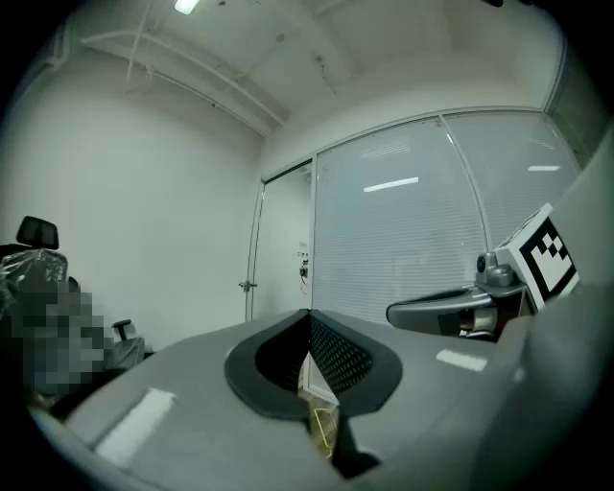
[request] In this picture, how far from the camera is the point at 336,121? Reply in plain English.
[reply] That's 4.2 feet.
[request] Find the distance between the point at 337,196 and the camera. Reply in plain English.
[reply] Roughly 3.7 feet.
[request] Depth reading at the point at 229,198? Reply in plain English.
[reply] Roughly 5.6 feet from the viewpoint.
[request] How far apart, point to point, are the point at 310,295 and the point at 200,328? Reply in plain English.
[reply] Somewhere around 4.4 feet.
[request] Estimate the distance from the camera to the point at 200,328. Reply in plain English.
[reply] I'd say 4.2 feet.
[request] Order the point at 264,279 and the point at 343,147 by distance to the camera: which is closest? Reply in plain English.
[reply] That's the point at 343,147.
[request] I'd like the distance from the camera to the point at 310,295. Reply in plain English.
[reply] It's 3.7 feet away.
